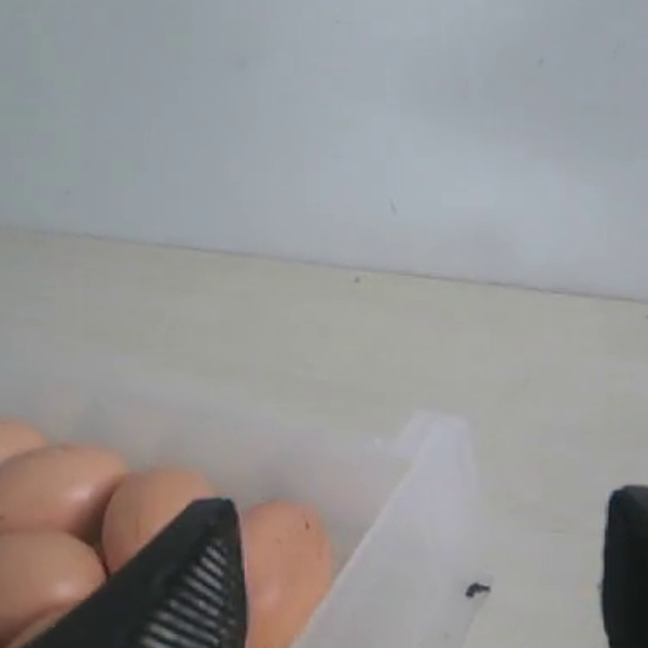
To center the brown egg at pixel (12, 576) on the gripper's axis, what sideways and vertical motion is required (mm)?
It's 130 mm to the left and 103 mm down.

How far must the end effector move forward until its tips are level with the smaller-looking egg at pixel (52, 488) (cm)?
Around 17.7 cm forward.

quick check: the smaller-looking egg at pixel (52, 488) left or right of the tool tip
Should be left.

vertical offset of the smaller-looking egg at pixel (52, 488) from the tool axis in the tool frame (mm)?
Move the gripper 96 mm down.

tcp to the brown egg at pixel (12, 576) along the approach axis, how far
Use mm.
About 133 mm.

